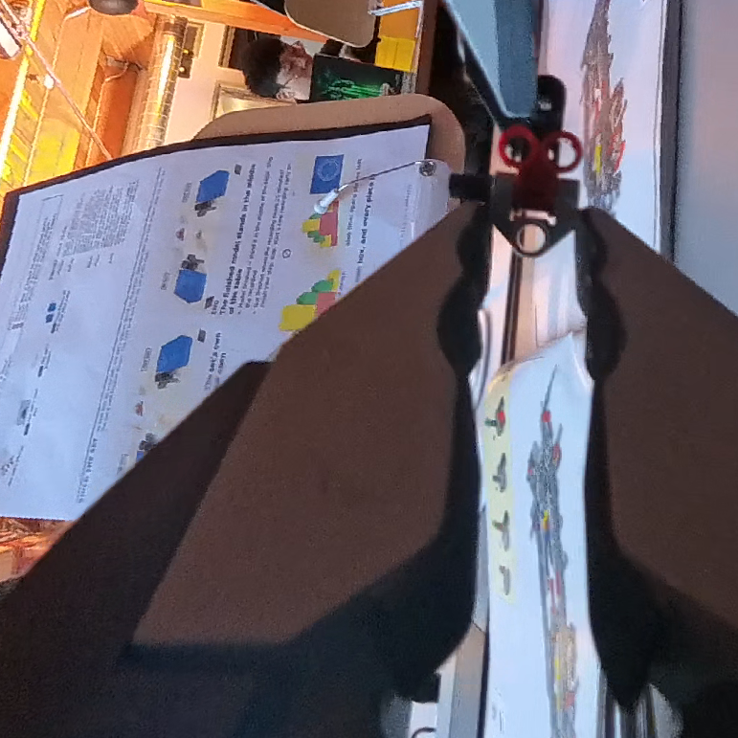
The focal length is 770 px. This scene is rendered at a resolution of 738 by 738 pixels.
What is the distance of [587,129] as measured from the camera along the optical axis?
14.76 inches

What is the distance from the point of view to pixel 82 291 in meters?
0.67

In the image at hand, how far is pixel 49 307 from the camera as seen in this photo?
69.4 centimetres

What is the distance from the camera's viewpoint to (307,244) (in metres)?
0.56

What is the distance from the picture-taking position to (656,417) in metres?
0.08

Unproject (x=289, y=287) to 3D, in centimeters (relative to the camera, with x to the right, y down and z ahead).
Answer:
(-4.9, -6.3, 56.2)

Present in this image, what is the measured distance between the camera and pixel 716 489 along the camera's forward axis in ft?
0.24

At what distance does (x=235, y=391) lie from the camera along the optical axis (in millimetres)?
97

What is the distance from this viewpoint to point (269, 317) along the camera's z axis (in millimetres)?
562

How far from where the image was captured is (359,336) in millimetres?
101
